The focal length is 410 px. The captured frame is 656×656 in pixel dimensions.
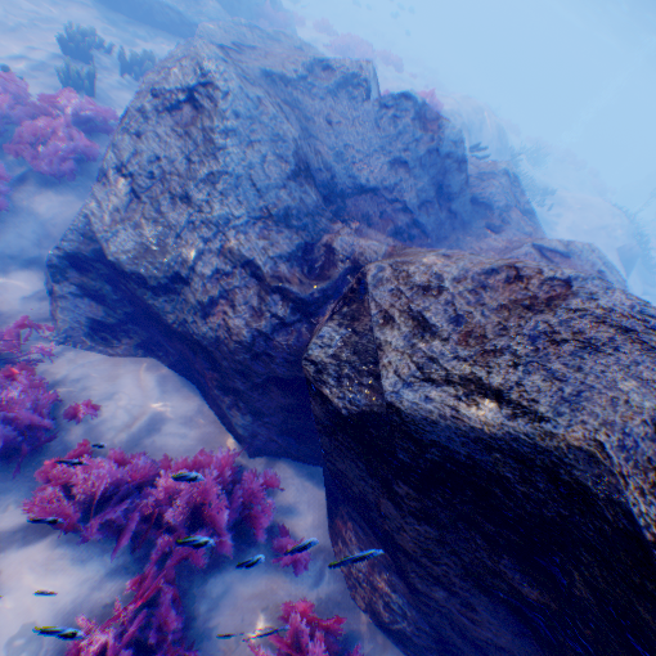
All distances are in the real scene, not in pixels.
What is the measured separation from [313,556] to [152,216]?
470cm

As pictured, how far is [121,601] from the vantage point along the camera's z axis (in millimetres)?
3707

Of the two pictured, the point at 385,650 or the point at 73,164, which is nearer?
the point at 385,650

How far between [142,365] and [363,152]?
5.22 m

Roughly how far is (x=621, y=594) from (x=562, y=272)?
1.95 meters

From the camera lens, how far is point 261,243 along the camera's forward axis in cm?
513

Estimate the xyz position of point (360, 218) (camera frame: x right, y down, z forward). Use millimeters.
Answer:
(584, -1864, 7099)

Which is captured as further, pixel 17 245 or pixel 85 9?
pixel 85 9

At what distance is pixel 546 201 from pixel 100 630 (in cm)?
2601

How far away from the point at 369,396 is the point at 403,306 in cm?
76

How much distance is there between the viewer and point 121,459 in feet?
14.6

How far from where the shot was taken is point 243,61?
7.95 m

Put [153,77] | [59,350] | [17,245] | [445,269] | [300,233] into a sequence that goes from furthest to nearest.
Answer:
[17,245]
[153,77]
[59,350]
[300,233]
[445,269]

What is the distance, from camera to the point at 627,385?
196 centimetres

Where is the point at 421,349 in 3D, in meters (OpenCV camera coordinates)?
(0.64, 0.15, 2.74)

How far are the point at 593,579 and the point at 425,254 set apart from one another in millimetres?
2760

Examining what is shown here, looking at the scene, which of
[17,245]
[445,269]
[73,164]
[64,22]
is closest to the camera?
[445,269]

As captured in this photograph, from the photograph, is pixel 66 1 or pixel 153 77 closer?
pixel 153 77

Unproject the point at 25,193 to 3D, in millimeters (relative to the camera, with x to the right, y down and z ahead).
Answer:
(-5142, -2276, 7489)

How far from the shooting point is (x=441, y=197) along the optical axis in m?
8.14

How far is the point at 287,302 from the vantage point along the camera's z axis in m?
4.83

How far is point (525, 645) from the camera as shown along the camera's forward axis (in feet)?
9.97

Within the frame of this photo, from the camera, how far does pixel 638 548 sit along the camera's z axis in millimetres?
1758
